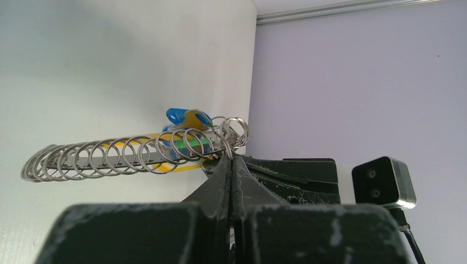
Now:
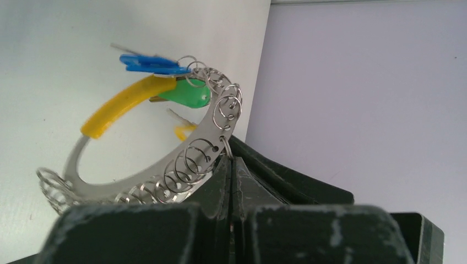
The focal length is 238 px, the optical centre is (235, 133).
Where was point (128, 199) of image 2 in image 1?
hidden
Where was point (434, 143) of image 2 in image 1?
[431, 139]
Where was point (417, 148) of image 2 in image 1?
[415, 146]
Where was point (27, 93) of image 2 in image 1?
[27, 127]
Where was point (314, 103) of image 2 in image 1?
[308, 112]
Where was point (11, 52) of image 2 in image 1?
[12, 92]
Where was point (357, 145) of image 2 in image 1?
[355, 149]
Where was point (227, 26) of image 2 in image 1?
[214, 49]
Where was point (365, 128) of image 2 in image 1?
[361, 132]
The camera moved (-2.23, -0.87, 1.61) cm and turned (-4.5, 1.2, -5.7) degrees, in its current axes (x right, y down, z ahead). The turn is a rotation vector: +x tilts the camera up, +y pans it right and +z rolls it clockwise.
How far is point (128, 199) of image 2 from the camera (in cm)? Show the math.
In image 1: hidden, so can't triangulate
Depth by eye: about 13.7 cm
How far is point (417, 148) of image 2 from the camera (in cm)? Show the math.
In image 1: (415, 146)
Lens distortion: small
Corrected for the turn = (415, 146) rotated by (4.5, -1.2, 5.7) degrees = (405, 144)
Parallax in x = 405 - 417 = -12 px
Pixels from centre = 405 - 235 = 170 px
Depth = (focal length * move right - pixels from centre * move ahead) / parallax = (238 * (-2.23) - 170 * 1.61) / (-12) = (-530.74 - 273.7) / (-12) = -804.44 / (-12) = 67.0 cm
